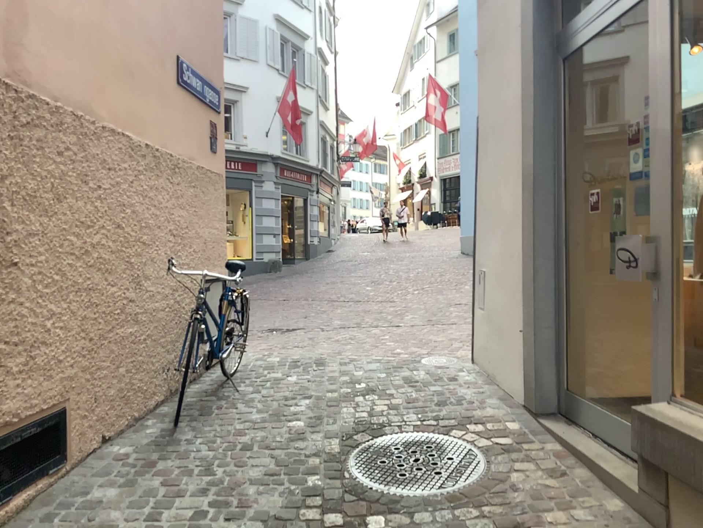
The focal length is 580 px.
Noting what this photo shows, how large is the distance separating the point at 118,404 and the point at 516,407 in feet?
8.00

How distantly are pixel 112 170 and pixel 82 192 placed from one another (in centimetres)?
35

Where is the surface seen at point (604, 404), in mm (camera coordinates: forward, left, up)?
(3043, -1351, -731)

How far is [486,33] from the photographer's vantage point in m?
4.41

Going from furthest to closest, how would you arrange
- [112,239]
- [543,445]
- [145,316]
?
[145,316] > [112,239] > [543,445]

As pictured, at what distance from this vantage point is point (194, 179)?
15.4 feet

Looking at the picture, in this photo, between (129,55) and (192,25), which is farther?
(192,25)

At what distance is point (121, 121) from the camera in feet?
11.5

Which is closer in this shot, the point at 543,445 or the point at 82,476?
the point at 82,476

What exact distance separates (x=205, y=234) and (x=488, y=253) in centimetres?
233

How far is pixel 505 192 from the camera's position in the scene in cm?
398

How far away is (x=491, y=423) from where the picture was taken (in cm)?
344

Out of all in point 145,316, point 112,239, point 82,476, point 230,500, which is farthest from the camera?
point 145,316

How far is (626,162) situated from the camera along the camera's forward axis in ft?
11.7

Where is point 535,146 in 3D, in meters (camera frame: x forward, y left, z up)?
(3.43, -1.12, 0.70)

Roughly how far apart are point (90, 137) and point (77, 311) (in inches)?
37.0

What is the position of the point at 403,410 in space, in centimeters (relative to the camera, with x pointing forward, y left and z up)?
(378, -38, -94)

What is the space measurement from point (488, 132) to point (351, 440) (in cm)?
247

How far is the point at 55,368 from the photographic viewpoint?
2834 millimetres

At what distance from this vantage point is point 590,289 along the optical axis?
3.60 m

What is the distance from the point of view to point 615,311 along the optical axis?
362cm

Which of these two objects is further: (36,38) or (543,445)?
(543,445)

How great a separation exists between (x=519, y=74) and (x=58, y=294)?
2947mm
